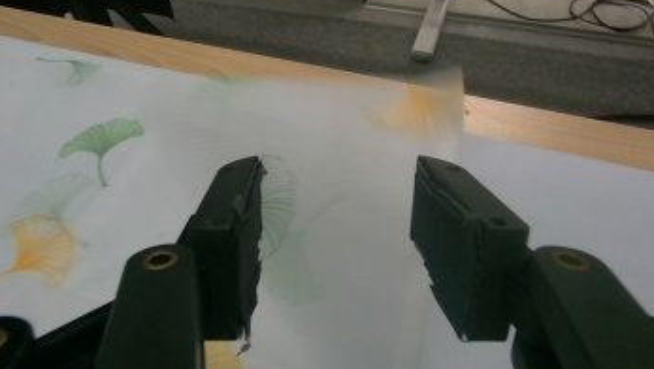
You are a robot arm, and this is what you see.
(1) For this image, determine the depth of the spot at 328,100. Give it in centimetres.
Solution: 29.4 cm
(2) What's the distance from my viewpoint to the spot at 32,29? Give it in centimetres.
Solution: 35.0 cm
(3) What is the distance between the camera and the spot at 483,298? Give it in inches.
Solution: 3.1 in
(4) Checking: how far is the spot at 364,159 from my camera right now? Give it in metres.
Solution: 0.259 m
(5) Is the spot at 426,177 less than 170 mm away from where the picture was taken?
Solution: Yes
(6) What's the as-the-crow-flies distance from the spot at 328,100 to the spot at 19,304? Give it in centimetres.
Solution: 21.9 cm
